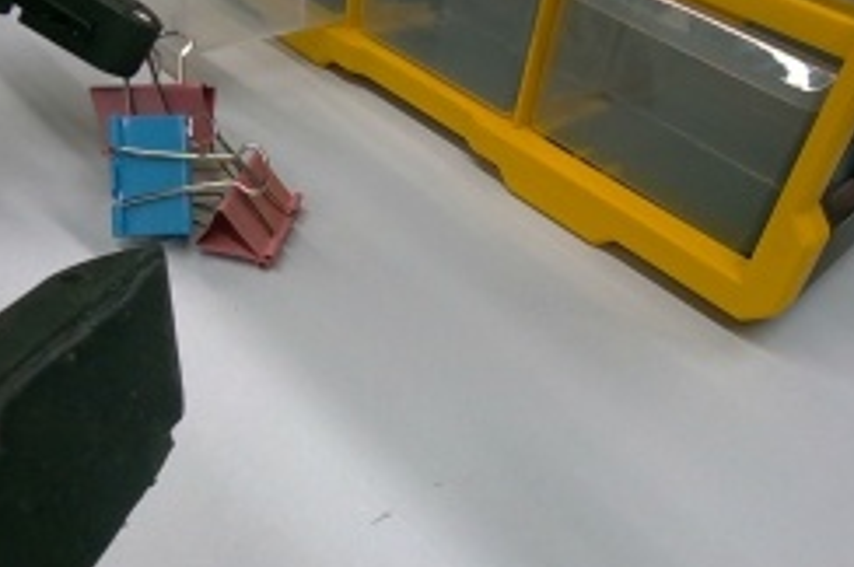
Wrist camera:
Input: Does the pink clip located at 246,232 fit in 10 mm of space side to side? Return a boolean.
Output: false
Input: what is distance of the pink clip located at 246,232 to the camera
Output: 268 mm
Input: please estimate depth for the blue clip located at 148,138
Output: 261 mm
